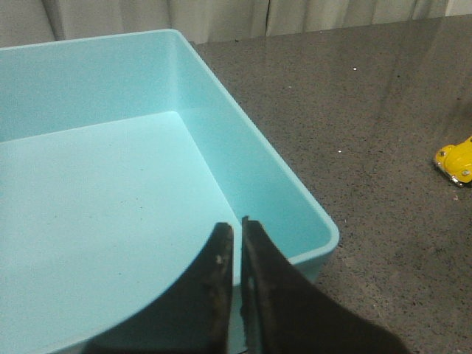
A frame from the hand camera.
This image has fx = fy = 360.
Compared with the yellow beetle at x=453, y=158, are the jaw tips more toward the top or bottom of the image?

bottom

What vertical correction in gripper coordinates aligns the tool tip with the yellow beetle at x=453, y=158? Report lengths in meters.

down: 0.060 meters

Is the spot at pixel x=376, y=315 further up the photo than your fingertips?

no

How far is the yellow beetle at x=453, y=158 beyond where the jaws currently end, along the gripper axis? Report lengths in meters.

0.262 meters

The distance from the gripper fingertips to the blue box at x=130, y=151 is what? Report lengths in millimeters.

296 millimeters

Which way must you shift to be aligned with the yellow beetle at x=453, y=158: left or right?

right

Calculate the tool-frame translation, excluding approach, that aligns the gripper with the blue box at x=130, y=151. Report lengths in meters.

left: 0.109 meters, down: 0.053 meters

